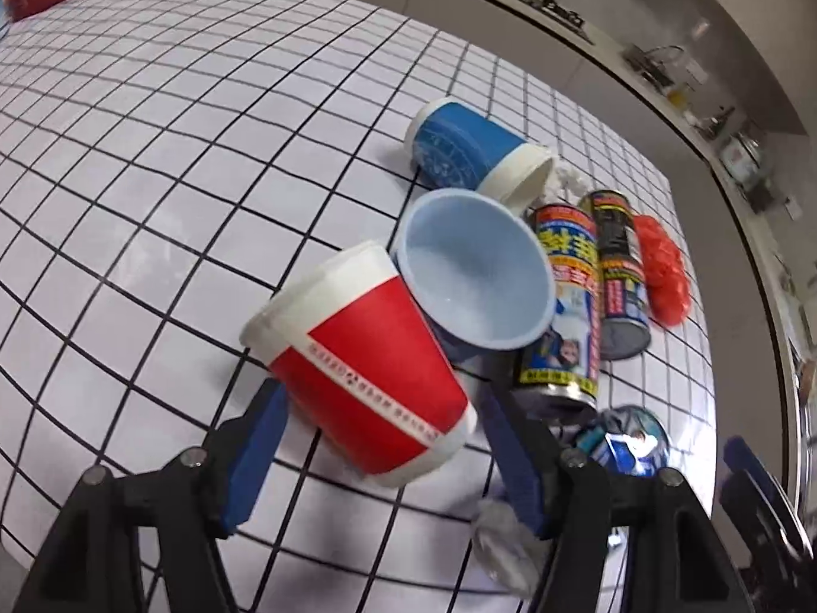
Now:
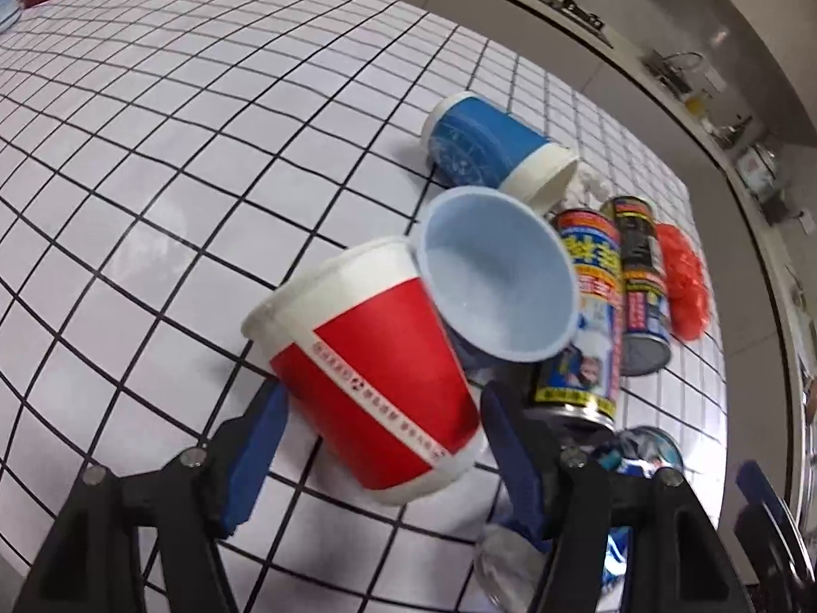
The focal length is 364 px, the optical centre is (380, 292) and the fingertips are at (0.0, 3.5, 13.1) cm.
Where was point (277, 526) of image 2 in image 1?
[284, 510]
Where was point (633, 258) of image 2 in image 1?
[610, 248]
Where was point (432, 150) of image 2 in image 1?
[415, 154]
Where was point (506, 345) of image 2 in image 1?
[489, 335]
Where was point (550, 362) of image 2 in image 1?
[532, 347]
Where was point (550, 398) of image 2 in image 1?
[534, 379]
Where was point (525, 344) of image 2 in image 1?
[506, 332]
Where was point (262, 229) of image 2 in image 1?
[259, 234]
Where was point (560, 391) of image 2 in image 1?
[542, 372]
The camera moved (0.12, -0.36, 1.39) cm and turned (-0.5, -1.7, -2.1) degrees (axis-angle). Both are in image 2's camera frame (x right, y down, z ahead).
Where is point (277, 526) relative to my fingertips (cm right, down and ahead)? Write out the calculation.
Same point in image 1: (284, 510)
Lens distortion: too large to triangulate
Depth ≈ 12.7 cm
Right of the camera ≈ -4.4 cm
Down from the camera ≈ 10.0 cm
From the fingertips = (right, down, depth) − fingertips = (-4.4, 10.0, 12.7) − (0.0, 3.5, 13.1) = (-4.4, 6.5, -0.4) cm
Between the fingers? no
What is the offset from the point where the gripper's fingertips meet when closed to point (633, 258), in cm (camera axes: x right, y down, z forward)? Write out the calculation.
Same point in image 1: (610, 248)
Lens distortion: too large to triangulate
Depth ≈ 19.7 cm
Right of the camera ≈ 16.7 cm
Down from the camera ≈ -2.2 cm
From the fingertips = (right, down, depth) − fingertips = (16.7, -2.2, 19.7) − (0.0, 3.5, 13.1) = (16.7, -5.7, 6.6) cm
Between the fingers? no
